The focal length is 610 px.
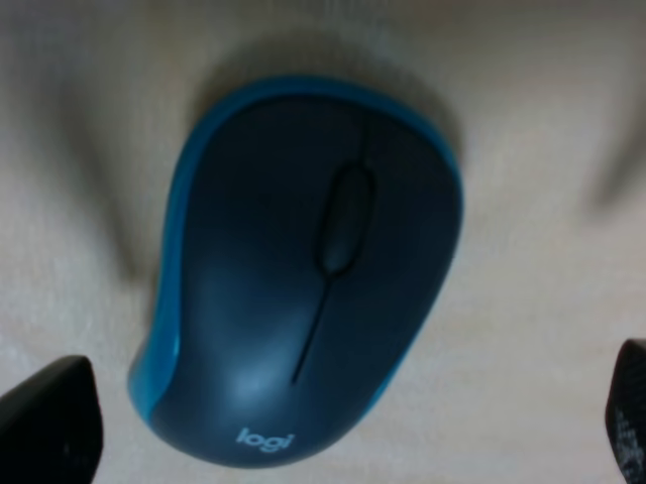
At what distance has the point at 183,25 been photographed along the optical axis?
108mm

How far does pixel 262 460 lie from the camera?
129mm

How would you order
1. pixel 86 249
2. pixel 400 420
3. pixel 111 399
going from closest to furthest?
pixel 111 399
pixel 86 249
pixel 400 420

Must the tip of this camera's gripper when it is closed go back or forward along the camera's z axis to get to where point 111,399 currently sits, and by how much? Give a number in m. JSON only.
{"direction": "back", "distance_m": 0.023}

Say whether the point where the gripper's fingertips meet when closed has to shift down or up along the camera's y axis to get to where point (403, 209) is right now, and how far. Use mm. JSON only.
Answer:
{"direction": "up", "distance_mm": 37}

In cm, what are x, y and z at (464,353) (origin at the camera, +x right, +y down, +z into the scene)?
(3.8, 3.0, 17.1)

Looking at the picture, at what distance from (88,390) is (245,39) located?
2.62 inches

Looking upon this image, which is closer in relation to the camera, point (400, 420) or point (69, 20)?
point (69, 20)

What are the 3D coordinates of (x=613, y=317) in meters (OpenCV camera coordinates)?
(0.079, 0.020, 0.171)

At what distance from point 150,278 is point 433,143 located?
0.231ft

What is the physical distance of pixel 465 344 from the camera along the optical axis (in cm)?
16.9

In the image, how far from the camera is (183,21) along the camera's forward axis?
108 millimetres

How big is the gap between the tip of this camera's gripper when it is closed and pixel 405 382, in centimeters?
5.5

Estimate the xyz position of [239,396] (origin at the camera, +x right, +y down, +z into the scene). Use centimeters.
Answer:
(-1.7, 2.9, 11.6)

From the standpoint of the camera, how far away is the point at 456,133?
0.422 feet

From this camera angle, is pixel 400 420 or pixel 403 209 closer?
pixel 403 209

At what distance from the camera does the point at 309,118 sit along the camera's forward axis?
10.6 cm

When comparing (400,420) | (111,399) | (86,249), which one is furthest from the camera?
(400,420)

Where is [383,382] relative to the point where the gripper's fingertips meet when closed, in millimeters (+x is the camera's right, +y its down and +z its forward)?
(8, -2, 1)

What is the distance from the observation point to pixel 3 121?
0.373ft

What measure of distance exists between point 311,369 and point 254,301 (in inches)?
0.71

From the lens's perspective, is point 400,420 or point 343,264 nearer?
point 343,264

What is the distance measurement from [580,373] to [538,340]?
0.07 m

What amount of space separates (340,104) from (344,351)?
0.150 feet

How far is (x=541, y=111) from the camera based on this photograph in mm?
129

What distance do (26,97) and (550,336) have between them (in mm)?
141

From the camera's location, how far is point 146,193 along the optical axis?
127 millimetres
